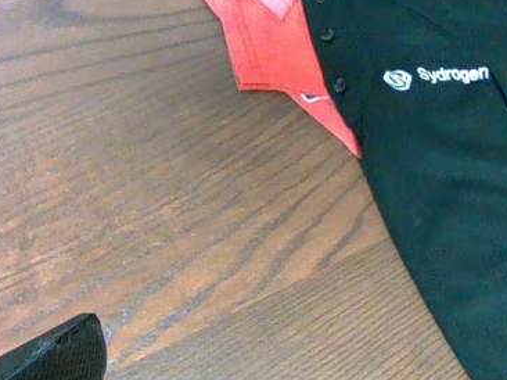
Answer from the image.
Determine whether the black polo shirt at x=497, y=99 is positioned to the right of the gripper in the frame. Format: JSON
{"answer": true}

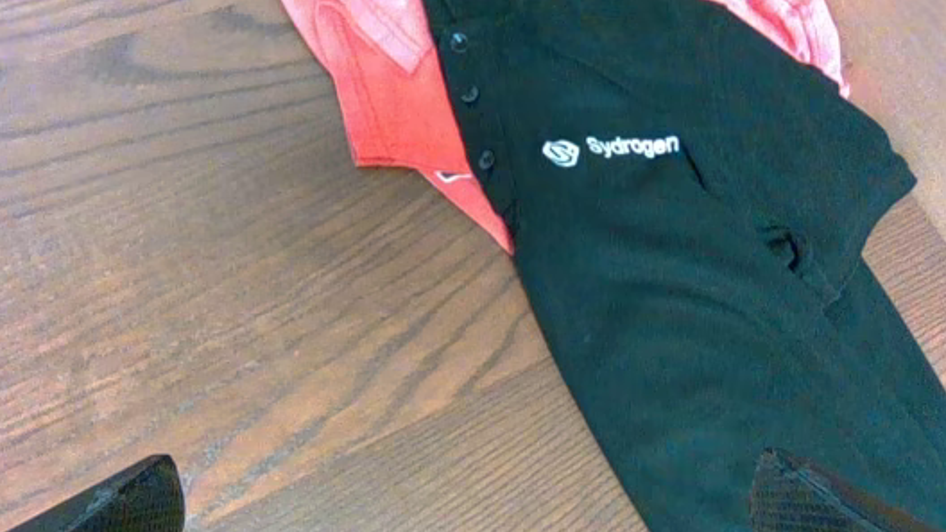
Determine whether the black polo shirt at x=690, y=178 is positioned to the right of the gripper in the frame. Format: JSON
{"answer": true}

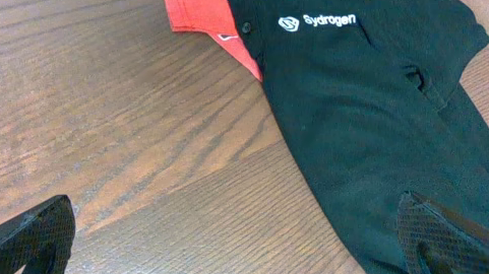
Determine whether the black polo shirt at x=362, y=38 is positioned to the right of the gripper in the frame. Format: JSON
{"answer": true}

